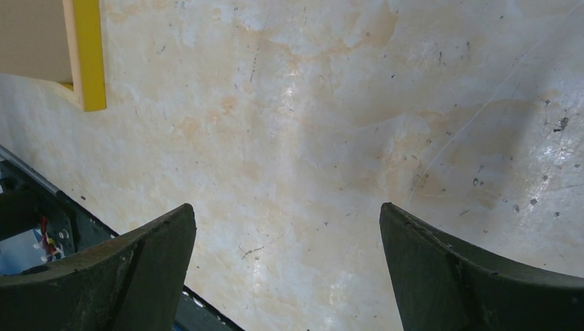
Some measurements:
At what distance from the camera does point (365, 156) appear in centimetres? -> 17.7 cm
At what distance from the camera does point (81, 76) appear in centimetres? -> 27.6 cm
At what distance from the camera does point (505, 215) appear in centimetres? -> 14.8 cm
At what distance from the camera does point (515, 239) appear in centimetres? -> 14.8 cm
At what distance from the camera does point (321, 60) appear in centimetres? -> 17.3 cm
